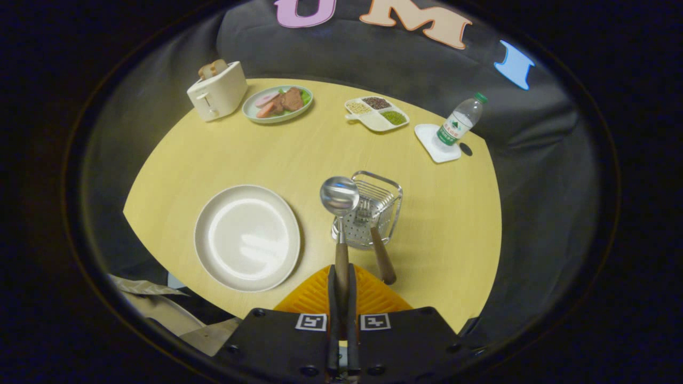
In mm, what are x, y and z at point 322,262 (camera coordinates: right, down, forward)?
(-38, 124, 277)

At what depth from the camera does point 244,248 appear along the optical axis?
0.264 meters

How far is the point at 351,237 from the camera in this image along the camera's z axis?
0.937ft

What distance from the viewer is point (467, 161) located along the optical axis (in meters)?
0.405

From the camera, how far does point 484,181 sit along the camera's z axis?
0.386 meters

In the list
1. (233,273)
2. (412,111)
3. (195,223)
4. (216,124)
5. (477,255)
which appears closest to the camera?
(233,273)

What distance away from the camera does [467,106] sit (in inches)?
10.10

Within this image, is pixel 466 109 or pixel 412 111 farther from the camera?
pixel 412 111

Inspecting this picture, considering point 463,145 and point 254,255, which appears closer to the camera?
point 254,255

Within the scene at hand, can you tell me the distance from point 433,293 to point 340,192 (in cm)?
29.4

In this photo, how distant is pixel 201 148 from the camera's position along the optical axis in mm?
343

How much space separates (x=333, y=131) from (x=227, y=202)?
302 millimetres

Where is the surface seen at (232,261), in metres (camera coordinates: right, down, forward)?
(-0.204, 0.131, 0.251)

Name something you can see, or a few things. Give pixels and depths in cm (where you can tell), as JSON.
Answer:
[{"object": "wire cutlery holder", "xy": [373, 208]}, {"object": "cream plate", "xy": [247, 237], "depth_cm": 27.2}, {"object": "fork", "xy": [376, 240]}, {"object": "yellow table", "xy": [442, 213], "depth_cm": 33.5}, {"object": "spoon", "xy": [340, 213], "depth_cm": 18.6}]

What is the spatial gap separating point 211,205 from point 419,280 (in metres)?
0.428

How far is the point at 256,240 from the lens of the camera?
27.2 cm

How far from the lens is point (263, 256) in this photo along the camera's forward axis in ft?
0.863

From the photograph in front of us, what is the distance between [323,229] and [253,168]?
21.3 centimetres
